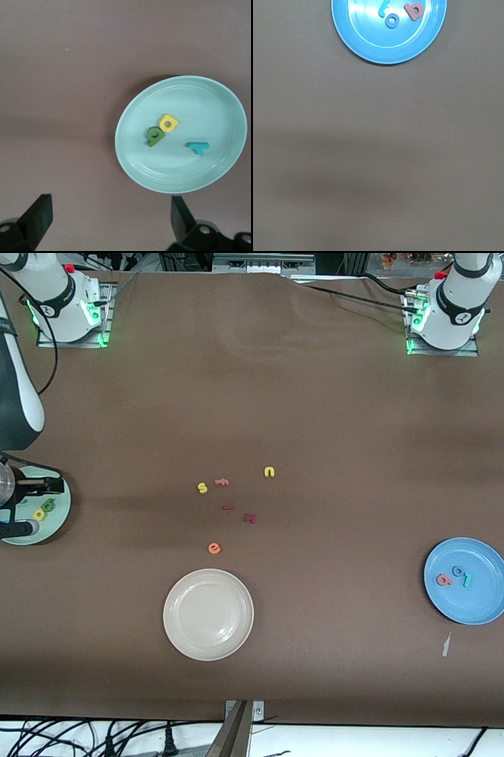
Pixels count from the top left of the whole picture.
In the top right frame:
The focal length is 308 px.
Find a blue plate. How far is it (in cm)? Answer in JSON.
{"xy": [357, 33], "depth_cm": 54.6}
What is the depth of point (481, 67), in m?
0.571
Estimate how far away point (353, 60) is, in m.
0.570
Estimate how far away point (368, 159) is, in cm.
62.3
